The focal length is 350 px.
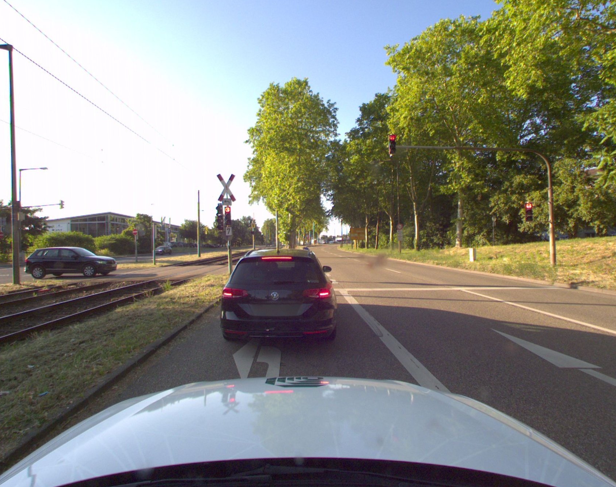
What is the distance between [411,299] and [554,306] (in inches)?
124

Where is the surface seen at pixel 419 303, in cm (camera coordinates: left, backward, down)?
(-280, -914, 148)

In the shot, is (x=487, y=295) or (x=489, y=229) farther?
(x=489, y=229)

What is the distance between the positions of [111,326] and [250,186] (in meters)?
57.1

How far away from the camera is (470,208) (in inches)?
1470

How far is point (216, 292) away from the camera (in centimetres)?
1030

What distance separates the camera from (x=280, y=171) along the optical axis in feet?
114

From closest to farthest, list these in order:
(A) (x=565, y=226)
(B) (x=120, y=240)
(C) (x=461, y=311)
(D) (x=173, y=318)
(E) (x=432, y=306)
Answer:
(D) (x=173, y=318) < (C) (x=461, y=311) < (E) (x=432, y=306) < (A) (x=565, y=226) < (B) (x=120, y=240)

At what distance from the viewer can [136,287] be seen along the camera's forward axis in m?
13.8

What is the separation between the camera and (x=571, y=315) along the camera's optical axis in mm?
7455

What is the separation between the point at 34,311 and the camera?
8353 mm

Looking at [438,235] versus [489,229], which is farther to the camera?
[438,235]

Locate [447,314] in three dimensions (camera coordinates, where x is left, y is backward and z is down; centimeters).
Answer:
(-292, -768, 149)

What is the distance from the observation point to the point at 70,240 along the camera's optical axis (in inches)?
1824

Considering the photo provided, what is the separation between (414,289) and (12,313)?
11385 mm

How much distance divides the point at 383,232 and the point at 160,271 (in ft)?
197

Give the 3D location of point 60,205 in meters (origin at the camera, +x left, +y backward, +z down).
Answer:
(23.98, -33.05, -3.65)

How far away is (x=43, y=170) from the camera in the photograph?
36486mm

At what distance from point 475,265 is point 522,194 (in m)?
13.0

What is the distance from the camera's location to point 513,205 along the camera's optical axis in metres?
28.3

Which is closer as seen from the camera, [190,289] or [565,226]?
[190,289]

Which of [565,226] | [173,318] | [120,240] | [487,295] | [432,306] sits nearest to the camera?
[173,318]

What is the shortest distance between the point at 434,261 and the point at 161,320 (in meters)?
21.5
